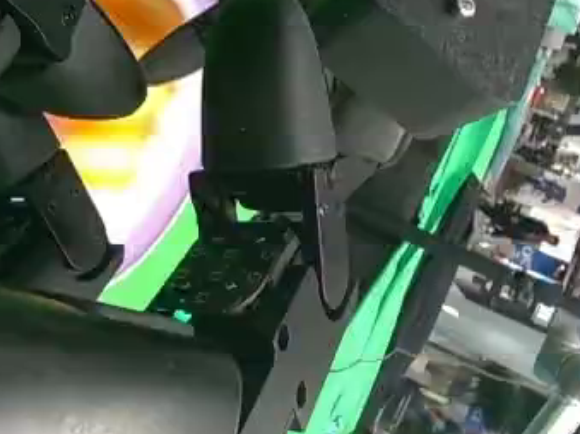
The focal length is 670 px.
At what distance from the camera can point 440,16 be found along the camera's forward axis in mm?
163

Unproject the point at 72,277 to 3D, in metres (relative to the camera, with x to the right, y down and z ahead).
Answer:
(-0.043, 0.012, 0.130)

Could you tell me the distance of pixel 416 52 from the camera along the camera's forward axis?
163mm

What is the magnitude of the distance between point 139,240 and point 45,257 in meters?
0.206

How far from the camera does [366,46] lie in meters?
0.166

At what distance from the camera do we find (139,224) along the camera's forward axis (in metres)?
0.329

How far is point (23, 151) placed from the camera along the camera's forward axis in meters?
0.122

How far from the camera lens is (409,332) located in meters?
0.940

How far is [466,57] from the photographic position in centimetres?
16.6

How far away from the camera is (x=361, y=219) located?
747 mm

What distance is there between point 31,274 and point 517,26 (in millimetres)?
136

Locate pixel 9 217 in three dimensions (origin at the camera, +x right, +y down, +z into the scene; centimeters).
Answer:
(-5.5, 0.0, 12.7)

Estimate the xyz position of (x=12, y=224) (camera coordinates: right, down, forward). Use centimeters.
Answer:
(-5.4, 0.1, 12.6)

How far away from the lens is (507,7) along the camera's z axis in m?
0.176
